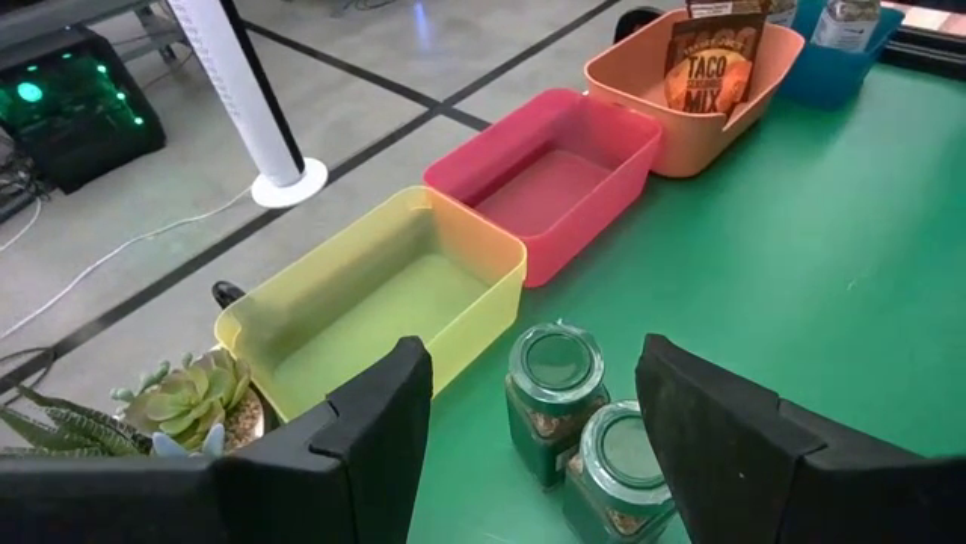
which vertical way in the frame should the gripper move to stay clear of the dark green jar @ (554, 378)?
Up.

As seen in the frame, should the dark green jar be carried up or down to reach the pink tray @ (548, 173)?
Up.

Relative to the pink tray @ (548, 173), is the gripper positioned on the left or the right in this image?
Left.

